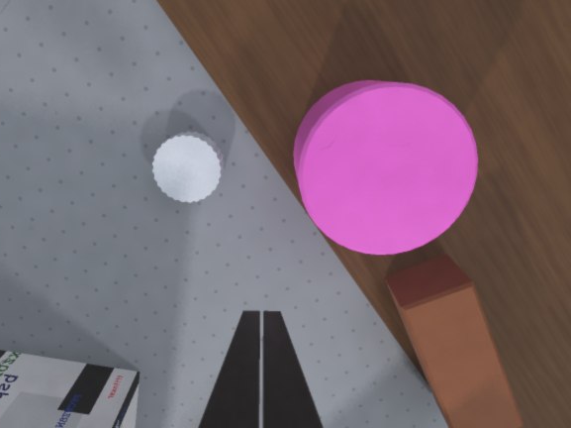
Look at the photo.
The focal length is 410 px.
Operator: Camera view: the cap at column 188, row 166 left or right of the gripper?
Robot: The answer is left.
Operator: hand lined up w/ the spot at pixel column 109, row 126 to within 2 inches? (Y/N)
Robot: N
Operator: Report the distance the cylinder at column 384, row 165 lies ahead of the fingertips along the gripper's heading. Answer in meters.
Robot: Around 0.037 meters to go.
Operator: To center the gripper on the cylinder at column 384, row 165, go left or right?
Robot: Confirmed: right.
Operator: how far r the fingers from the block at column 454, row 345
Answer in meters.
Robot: It's 0.096 meters.
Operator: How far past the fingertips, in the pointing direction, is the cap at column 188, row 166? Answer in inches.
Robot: About 2.6 inches, forward only.
